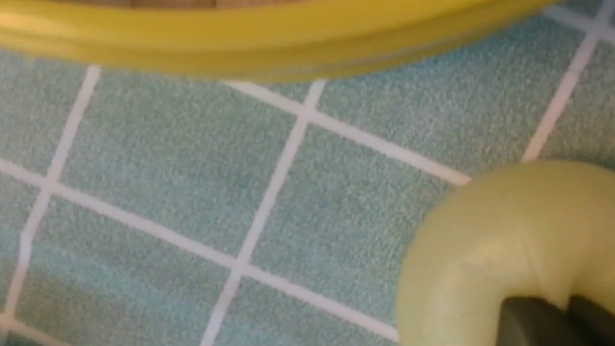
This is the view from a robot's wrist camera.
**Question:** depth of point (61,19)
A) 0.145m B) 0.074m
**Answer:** B

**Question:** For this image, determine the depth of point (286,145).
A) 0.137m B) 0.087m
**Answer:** A

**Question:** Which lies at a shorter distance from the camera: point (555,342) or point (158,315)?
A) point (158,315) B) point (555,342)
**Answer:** B

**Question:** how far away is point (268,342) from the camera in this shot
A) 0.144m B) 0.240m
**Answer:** A

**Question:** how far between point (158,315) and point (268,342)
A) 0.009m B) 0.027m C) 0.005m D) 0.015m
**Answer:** B

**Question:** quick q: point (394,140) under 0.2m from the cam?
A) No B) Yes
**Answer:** B

